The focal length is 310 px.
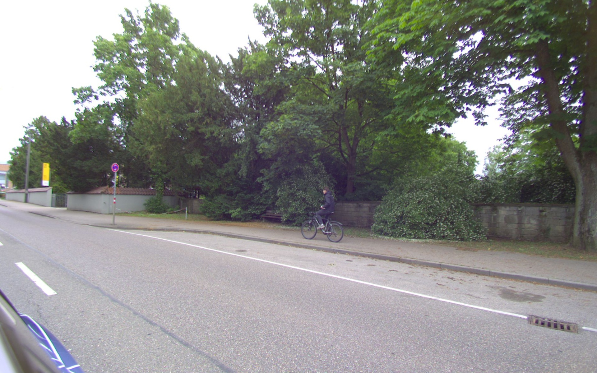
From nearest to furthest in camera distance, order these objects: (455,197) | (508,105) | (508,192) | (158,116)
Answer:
(455,197) < (508,192) < (508,105) < (158,116)

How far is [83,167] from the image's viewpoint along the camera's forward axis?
2322 centimetres

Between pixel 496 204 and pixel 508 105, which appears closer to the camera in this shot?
pixel 496 204

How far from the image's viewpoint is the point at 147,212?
24.6 m

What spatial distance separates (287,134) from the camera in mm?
12795

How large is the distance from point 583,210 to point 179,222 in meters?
17.3

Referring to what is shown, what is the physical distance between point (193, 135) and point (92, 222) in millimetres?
7409

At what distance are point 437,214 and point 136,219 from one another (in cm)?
1749

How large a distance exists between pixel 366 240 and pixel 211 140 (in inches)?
443

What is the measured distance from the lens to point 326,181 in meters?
15.9

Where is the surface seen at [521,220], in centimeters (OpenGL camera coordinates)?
(842, -126, -1145)

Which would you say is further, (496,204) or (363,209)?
(363,209)

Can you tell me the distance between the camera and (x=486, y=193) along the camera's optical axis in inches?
496

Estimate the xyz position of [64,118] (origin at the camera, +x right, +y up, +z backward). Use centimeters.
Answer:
(-1853, 522, -2502)

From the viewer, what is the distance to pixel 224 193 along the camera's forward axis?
19292mm

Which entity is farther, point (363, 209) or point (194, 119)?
point (194, 119)

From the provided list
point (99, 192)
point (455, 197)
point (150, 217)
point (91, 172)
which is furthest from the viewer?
point (91, 172)

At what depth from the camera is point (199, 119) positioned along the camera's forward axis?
18285mm

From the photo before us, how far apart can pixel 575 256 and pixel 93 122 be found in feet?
84.2

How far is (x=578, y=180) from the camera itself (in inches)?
442

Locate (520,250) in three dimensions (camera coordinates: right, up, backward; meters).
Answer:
(6.67, -1.85, -9.12)

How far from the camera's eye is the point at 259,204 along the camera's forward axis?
58.7ft

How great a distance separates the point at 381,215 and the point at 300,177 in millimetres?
5277
